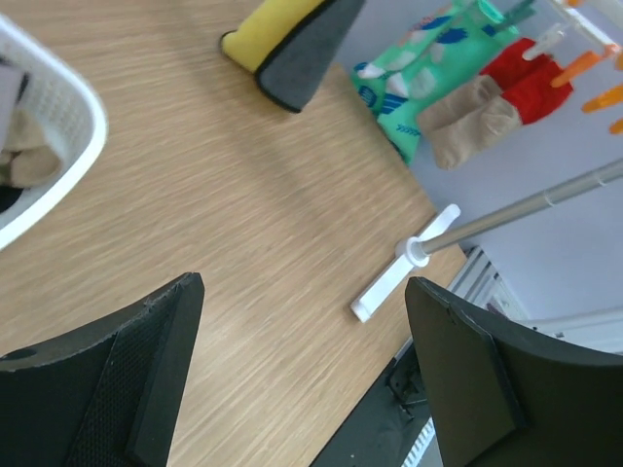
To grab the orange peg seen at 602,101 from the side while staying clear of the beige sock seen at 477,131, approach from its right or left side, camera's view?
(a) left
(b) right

b

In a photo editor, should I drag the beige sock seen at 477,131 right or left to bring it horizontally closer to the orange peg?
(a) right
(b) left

a

